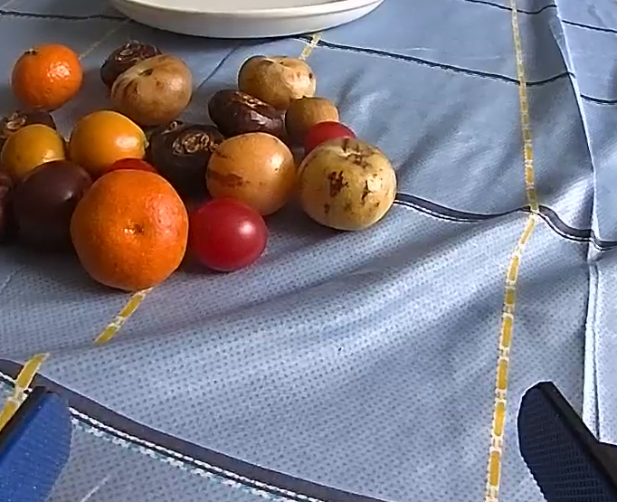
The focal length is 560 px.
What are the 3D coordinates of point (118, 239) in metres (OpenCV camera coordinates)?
(-0.071, -0.004, 0.199)

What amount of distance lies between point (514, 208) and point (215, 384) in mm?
179

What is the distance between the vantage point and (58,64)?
0.30 metres

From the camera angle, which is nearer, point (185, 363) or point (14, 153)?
point (185, 363)

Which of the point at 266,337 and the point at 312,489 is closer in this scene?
the point at 312,489

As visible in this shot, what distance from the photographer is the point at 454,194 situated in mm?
280

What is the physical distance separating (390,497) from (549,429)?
84 millimetres

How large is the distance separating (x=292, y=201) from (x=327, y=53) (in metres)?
0.17

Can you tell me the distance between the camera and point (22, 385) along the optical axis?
0.523 ft

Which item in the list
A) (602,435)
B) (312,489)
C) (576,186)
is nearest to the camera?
(312,489)

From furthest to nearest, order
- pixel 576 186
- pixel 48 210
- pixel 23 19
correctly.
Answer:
pixel 23 19 → pixel 576 186 → pixel 48 210

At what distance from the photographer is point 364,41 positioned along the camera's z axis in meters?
0.40

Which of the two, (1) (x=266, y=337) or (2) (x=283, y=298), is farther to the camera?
(2) (x=283, y=298)

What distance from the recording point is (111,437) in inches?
6.42

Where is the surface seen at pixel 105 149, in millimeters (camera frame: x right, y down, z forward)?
(-97, -48, 250)

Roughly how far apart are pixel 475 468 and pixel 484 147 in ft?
0.65

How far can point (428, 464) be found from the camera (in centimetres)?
17.4

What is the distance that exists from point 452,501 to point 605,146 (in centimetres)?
25.9

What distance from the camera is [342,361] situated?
0.661 feet

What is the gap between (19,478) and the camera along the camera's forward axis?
83mm

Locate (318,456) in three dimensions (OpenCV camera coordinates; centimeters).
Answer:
(0.4, 6.7, 17.3)

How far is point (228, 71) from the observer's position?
1.164 feet

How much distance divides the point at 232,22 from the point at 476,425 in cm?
29.0
